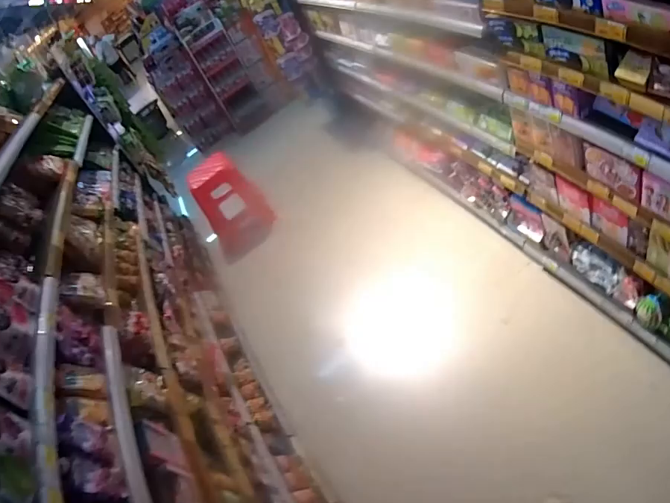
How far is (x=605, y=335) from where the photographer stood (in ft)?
4.984

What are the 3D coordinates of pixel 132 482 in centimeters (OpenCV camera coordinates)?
(-40.9, 42.7, 73.9)

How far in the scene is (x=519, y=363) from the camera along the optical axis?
194.8 cm

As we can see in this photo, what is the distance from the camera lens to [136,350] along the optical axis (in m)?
1.226

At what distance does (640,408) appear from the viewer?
1.373 meters

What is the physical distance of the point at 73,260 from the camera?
1.211 metres

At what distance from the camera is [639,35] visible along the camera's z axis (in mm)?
717

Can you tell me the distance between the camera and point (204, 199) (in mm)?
2607

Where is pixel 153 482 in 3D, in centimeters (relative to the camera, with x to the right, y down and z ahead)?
(-42.2, 49.2, 86.2)

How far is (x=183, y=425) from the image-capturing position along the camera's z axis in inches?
44.55

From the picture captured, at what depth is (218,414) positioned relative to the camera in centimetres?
141.5

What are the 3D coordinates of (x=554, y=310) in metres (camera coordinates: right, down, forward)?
(0.899, 0.244, 1.728)

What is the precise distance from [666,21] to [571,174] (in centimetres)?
67.9
